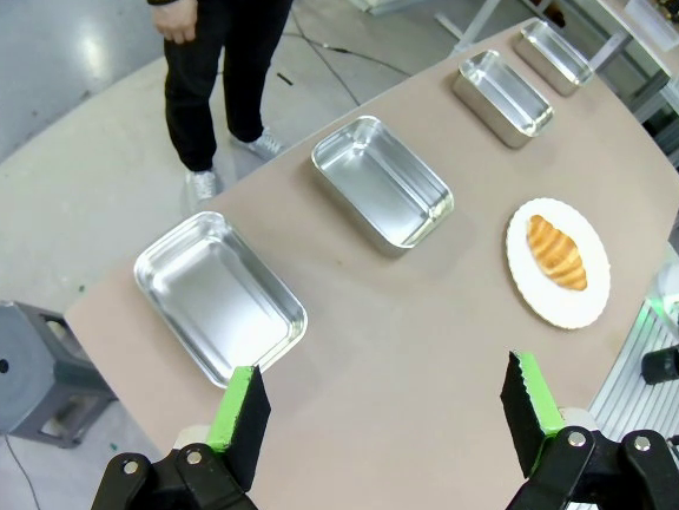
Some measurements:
Looking at the point at (x=403, y=268) and the point at (x=165, y=190), the camera sits closer to the point at (x=403, y=268).
Looking at the point at (x=586, y=72) and the point at (x=236, y=338), the camera sits closer to the point at (x=236, y=338).
Looking at the point at (x=539, y=123) and the point at (x=237, y=161), the camera sits closer to the point at (x=539, y=123).
Relative to the camera, the point at (x=625, y=380) sits at a depth of 0.773 meters.
From the point at (x=237, y=161) to the point at (x=586, y=72) it is 1.226 meters.
